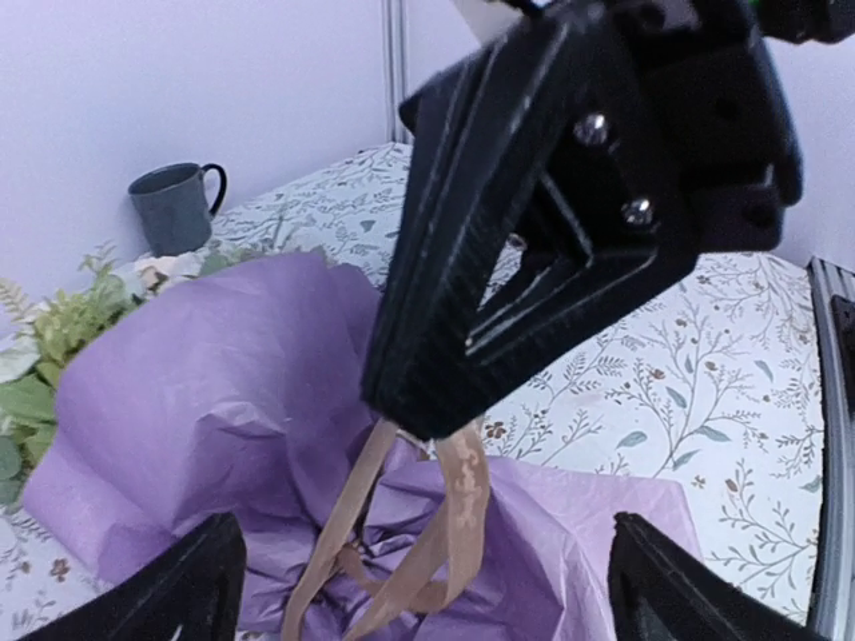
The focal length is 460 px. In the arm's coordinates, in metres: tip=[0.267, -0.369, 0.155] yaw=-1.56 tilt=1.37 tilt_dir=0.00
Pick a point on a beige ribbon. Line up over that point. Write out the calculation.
Beige ribbon: at (458, 464)
Going straight down, the gripper lands at: (419, 626)
Offset right in the picture ~ 0.007 m
Offset up in the picture ~ 0.011 m
Picture right, in the arm's axes = (cos(yaw), sin(yaw)) = (cos(-1.56), sin(-1.56)) = (0.011, -1.000)
Picture up, in the arm's axes = (-sin(yaw), cos(yaw)) = (1.000, 0.011)
Move = offset right * picture right + offset up * picture up = 0.007 * (0.011, -1.000) + 0.011 * (1.000, 0.011) = (0.011, -0.007) m
Target = tip + move = (0.267, -0.369) + (0.011, -0.007) = (0.278, -0.376) m
Length of the move = sqrt(0.011**2 + (-0.007)**2) = 0.013 m
Lined up already (within 0.02 m)? 0.013 < 0.02, so yes
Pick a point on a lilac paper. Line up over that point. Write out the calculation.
Lilac paper: at (215, 403)
Going straight down, the gripper lands at: (419, 626)
Offset right in the picture ~ -0.075 m
Offset up in the picture ~ 0.059 m
Picture right, in the arm's axes = (cos(yaw), sin(yaw)) = (cos(-1.56), sin(-1.56)) = (0.011, -1.000)
Picture up, in the arm's axes = (-sin(yaw), cos(yaw)) = (1.000, 0.011)
Move = offset right * picture right + offset up * picture up = -0.075 * (0.011, -1.000) + 0.059 * (1.000, 0.011) = (0.058, 0.076) m
Target = tip + move = (0.267, -0.369) + (0.058, 0.076) = (0.325, -0.293) m
Length of the move = sqrt(0.058**2 + 0.076**2) = 0.096 m
Lined up already (within 0.02 m)? 0.096 >= 0.02, so no
